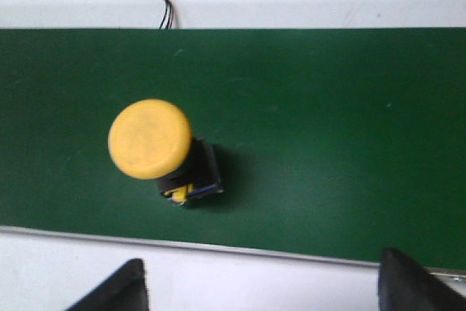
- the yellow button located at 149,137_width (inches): 1.5
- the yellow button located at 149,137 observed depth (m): 0.183
